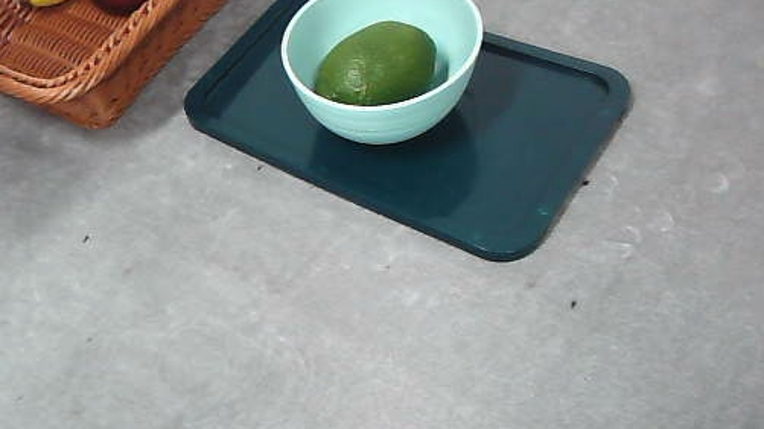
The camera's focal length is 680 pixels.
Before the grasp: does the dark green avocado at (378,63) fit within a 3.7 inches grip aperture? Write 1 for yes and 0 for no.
1
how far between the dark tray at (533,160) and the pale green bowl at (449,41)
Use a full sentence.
distance from the dark tray at (533,160) to the pale green bowl at (449,41) is roughly 3.6 inches
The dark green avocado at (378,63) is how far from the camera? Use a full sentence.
From the viewpoint of this photo, the dark green avocado at (378,63) is 16.1 inches away.
